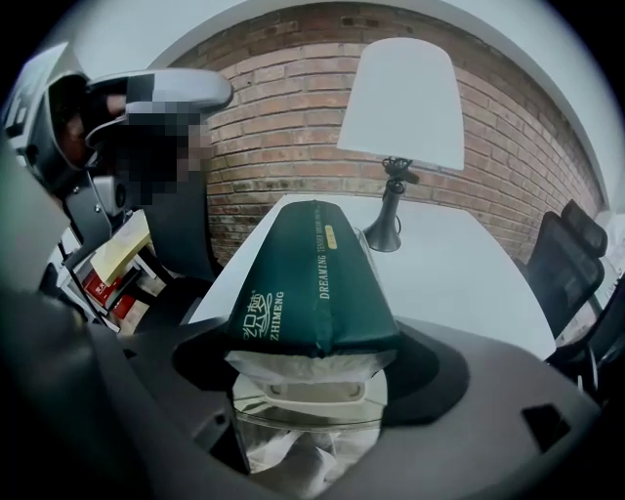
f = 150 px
Looking at this photo, what's the depth of the point at (182, 205)?
[a] 22.9 centimeters
[b] 35.4 centimeters
[c] 9.6 centimeters
[d] 14.9 centimeters
b
Find the distance between the dark green packet at (316, 282) and the camera.
[a] 15.1 centimeters
[b] 10.4 centimeters
b
I'm checking: the point at (275, 169) further than 30 centimeters from the camera?
[a] Yes
[b] No
a
what depth is the point at (267, 194) at
[a] 60.2 centimeters
[b] 129.4 centimeters
[c] 28.0 centimeters
[d] 278.3 centimeters
a
Guess how far the point at (361, 208) is from the lens.
[a] 46.5 centimeters
[b] 22.9 centimeters
[c] 5.5 centimeters
[d] 11.2 centimeters
a
What depth would a depth sensor at the camera report for the point at (242, 233)?
[a] 77.9 centimeters
[b] 161.8 centimeters
a
Is the point at (282, 125) more in the foreground than the point at (419, 292)?
[a] No
[b] Yes
a
